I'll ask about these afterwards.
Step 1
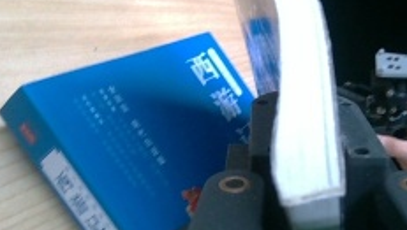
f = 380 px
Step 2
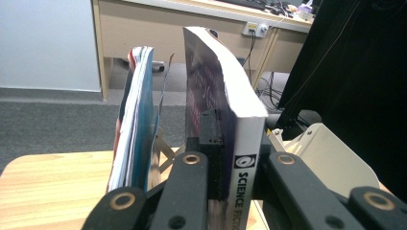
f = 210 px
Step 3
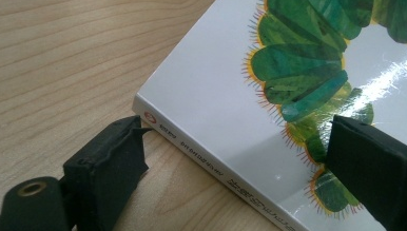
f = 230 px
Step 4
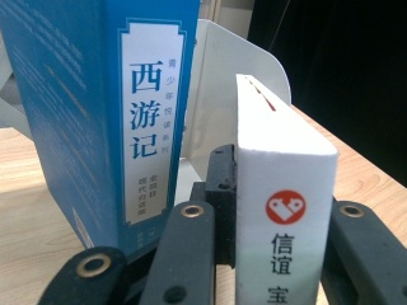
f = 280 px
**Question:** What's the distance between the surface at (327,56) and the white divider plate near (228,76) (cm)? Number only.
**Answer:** 127.2

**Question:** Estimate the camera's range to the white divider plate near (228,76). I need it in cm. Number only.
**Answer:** 25.2

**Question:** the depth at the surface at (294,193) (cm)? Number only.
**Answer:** 5.6

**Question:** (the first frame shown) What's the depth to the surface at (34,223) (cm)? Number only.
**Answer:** 21.9

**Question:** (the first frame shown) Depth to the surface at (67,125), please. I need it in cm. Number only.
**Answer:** 20.7

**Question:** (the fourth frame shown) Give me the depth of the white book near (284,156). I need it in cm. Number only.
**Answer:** 5.4

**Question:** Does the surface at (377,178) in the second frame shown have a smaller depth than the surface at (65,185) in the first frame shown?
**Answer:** no

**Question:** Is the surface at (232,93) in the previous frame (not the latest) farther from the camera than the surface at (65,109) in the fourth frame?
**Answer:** no

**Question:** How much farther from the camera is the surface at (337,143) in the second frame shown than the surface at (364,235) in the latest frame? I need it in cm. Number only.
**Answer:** 27.7

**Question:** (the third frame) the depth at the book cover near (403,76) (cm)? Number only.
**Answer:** 11.5

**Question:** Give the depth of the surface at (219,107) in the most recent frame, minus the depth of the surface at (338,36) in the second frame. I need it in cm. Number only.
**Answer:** -96.6

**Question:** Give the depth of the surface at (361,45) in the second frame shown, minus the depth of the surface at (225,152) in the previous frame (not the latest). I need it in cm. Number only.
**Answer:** 119.9

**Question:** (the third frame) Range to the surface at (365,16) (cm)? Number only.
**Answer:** 11.9

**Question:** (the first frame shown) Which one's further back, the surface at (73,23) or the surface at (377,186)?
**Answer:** surface at (73,23)

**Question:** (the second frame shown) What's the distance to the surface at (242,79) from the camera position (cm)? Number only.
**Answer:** 7.7

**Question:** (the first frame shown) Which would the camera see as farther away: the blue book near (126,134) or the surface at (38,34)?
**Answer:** surface at (38,34)

